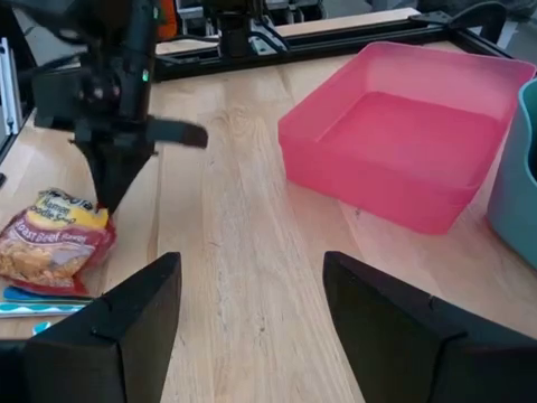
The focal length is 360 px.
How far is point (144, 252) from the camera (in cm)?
35.3
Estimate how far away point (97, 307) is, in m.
0.07
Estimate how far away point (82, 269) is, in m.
0.33
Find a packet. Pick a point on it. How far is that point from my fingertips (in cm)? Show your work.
Where the fingertips would meet: at (252, 265), depth: about 10.9 cm
Packet: at (41, 246), depth: about 32.8 cm
Ahead = object depth - fingertip depth = 32.8 - 10.9 = 21.9 cm
Right of the fingertips: about -16.9 cm
Down from the fingertips: about 2.1 cm
Total distance = sqrt(ahead^2 + right^2 + down^2) = sqrt(21.9^2 + (-16.9)^2 + 2.1^2) = 27.7 cm
